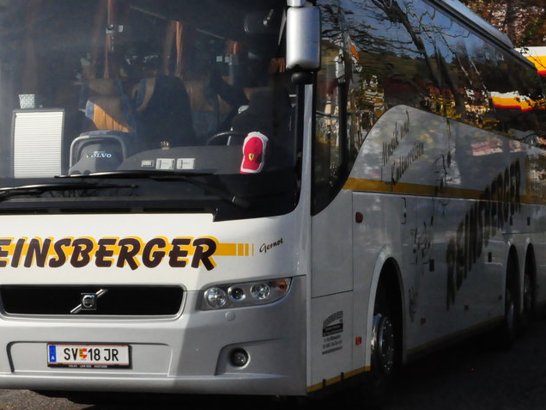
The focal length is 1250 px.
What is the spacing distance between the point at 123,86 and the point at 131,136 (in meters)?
0.33

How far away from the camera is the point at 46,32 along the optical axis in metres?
7.86

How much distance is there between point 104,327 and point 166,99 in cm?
141

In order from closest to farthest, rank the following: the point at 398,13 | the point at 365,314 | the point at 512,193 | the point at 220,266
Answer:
the point at 220,266, the point at 365,314, the point at 398,13, the point at 512,193

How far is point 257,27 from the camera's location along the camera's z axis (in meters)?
7.60

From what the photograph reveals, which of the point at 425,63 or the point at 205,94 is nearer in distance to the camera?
the point at 205,94

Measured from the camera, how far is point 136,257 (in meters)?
7.33

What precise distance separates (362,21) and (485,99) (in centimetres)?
482

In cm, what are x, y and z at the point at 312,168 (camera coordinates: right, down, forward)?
(24, -22, 761)

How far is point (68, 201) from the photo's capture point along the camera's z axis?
294 inches

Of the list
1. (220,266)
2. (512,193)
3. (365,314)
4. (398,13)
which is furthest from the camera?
(512,193)

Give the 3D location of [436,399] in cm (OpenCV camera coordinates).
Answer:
(132, 157, 1030)

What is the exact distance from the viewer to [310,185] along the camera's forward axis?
7570 mm

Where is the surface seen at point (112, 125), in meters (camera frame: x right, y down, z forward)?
(-0.97, -0.48, 7.53)

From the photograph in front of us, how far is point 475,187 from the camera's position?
12.7 metres

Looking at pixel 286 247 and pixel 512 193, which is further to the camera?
pixel 512 193

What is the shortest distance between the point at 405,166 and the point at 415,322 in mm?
1239

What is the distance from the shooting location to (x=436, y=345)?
1090 centimetres

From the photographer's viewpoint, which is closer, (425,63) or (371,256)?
(371,256)

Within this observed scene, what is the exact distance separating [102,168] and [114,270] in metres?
0.63

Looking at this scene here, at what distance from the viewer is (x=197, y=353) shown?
7.26 meters

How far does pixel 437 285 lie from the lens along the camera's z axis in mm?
10905

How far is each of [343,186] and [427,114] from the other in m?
2.84
